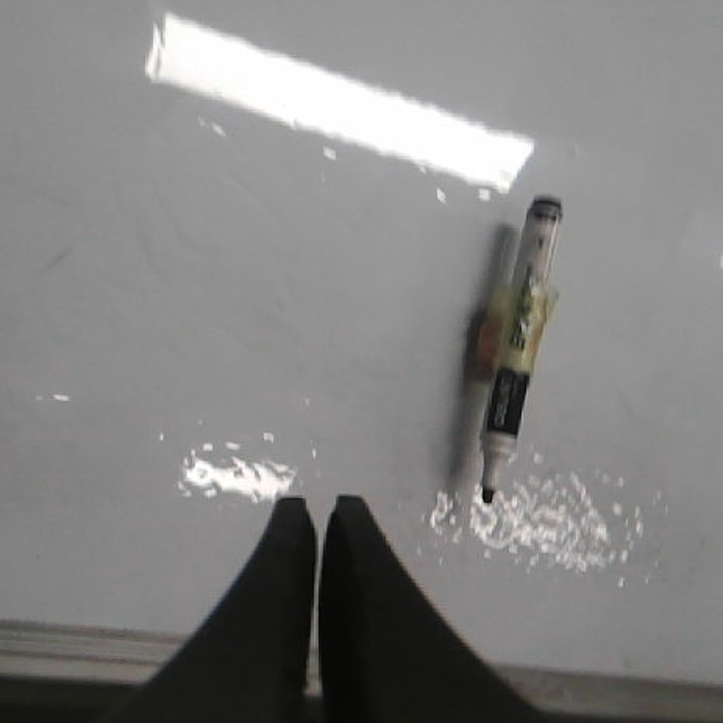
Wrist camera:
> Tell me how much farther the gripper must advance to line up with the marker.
About 21.0 cm, forward only.
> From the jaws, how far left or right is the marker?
8.7 cm to the right, more or less.
